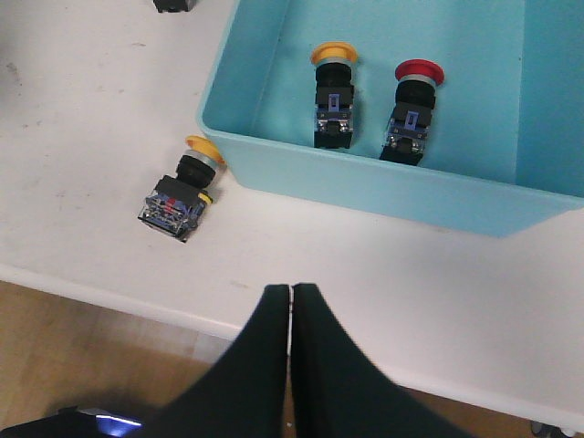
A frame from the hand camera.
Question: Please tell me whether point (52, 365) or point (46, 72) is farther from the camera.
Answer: point (52, 365)

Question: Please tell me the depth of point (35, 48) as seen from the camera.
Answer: ~41.4 centimetres

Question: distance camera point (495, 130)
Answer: ~38.3 centimetres

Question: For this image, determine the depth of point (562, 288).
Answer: ~33.6 centimetres

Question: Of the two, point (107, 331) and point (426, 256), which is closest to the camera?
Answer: point (426, 256)

